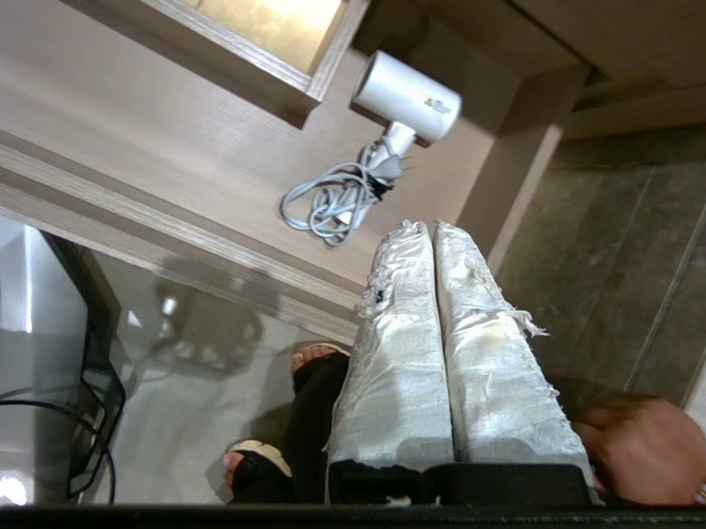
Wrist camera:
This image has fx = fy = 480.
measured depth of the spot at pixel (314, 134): 57 centimetres
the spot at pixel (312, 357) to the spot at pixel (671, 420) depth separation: 45 centimetres
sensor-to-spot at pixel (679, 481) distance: 32 centimetres
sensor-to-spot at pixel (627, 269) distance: 50 centimetres
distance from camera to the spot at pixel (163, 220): 47 centimetres
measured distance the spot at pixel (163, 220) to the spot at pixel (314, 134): 20 centimetres
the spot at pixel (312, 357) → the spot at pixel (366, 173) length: 35 centimetres
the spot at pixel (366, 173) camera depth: 57 centimetres
